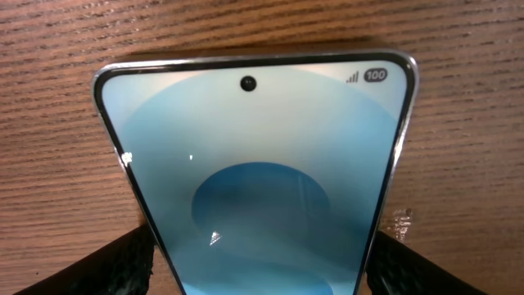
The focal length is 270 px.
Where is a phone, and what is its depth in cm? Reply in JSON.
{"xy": [257, 136], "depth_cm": 6.4}
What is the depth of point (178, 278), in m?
0.096
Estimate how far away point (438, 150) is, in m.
0.079
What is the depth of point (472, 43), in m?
0.062
